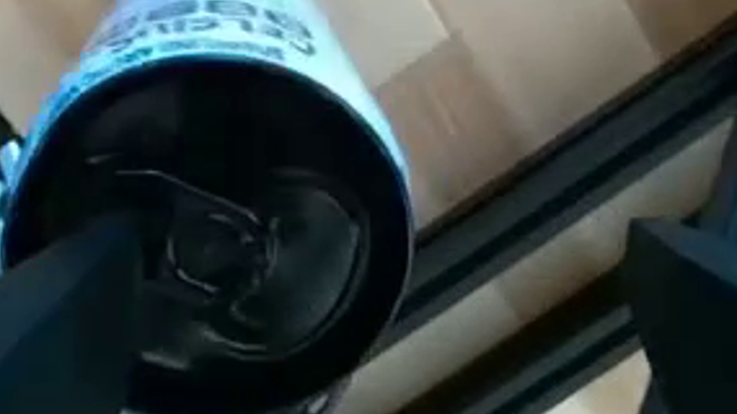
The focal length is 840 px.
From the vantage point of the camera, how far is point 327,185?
0.391 ft

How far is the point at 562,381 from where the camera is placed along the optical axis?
0.983 feet

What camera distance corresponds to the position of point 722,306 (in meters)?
0.088

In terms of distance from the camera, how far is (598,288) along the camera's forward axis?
0.296 meters

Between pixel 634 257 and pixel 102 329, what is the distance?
0.209 ft

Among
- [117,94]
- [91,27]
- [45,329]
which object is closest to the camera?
[45,329]

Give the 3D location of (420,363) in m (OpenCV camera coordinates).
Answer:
(0.017, 0.053, 0.300)

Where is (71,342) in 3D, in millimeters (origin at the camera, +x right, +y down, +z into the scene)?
(-28, 13, 80)

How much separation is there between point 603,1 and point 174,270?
197 millimetres

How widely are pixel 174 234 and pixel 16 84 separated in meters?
0.162

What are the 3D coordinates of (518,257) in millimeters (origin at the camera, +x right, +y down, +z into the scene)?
(48, 15, 278)

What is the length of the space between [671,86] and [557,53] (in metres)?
0.037

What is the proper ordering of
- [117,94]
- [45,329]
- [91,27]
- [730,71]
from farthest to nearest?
1. [730,71]
2. [91,27]
3. [117,94]
4. [45,329]

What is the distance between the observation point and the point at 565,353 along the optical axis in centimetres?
29.6

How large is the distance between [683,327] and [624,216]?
198 millimetres

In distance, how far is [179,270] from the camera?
0.384ft

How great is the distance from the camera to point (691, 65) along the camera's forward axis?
0.270 meters

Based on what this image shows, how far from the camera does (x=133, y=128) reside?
11.3 centimetres

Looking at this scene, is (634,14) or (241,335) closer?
(241,335)

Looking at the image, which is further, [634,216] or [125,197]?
[634,216]

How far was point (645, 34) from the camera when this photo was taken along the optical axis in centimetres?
27.4

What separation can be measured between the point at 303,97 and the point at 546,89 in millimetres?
177

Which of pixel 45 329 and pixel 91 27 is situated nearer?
pixel 45 329
